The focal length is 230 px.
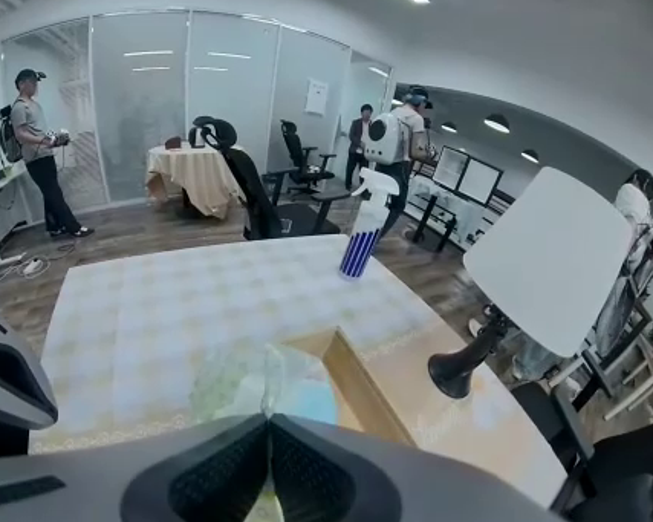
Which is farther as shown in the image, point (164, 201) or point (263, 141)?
point (263, 141)

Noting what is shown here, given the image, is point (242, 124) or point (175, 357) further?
point (242, 124)

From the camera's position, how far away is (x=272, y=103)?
2.917m

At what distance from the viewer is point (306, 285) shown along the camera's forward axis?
0.510m

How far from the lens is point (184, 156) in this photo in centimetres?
180.6

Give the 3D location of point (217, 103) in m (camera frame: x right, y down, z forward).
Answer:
(-1.239, -2.044, 2.497)

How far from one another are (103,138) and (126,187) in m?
0.682

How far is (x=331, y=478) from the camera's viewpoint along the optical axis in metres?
0.055

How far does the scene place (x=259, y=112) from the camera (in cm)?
286.5

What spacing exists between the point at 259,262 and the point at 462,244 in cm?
358.6

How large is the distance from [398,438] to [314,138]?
12.905ft

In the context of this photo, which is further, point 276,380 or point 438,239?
point 438,239

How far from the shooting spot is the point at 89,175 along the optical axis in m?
1.895

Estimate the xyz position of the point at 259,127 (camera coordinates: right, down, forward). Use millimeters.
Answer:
(-842, -1863, 2966)

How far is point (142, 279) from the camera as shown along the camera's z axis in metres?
0.383

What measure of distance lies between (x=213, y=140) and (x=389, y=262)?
6.513 ft

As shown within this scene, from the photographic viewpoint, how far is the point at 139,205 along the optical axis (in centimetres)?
237.2

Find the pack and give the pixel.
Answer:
(242,371)
